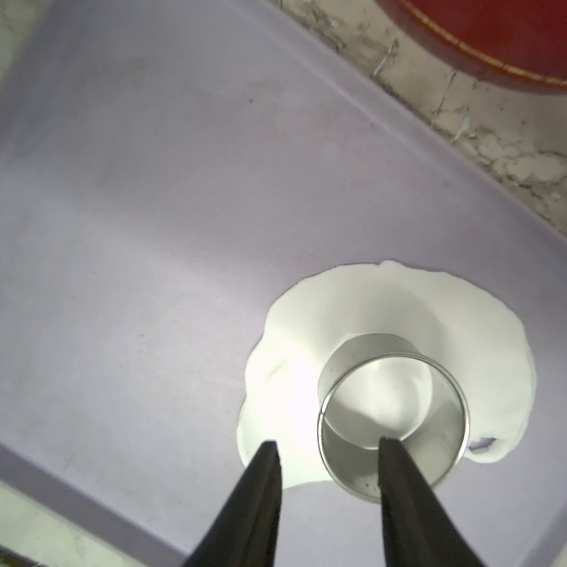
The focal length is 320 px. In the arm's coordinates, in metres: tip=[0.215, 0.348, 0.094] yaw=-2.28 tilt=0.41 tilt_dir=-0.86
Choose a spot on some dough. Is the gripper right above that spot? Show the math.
Dough: pixel (294, 343)
Spot straight below the gripper: (315, 367)
Gap right in the image ≈ -0.012 m
Gap up in the image ≈ 0.012 m
Image right, in the arm's axes = (cos(yaw), sin(yaw)) = (cos(-2.28), sin(-2.28)) = (-0.651, -0.759)
Image up, in the arm's axes = (-sin(yaw), cos(yaw)) = (0.759, -0.651)
Move = gap right × image right + gap up × image up = -0.012 × (-0.651, -0.759) + 0.012 × (0.759, -0.651) = (0.017, 0.001) m
Goal = tip + move = (0.215, 0.348) + (0.017, 0.001) = (0.232, 0.349) m
Distance to move = √(0.017² + 0.001²) = 0.017 m
Lined up (within 0.02 m)? 0.017 < 0.02, so yes
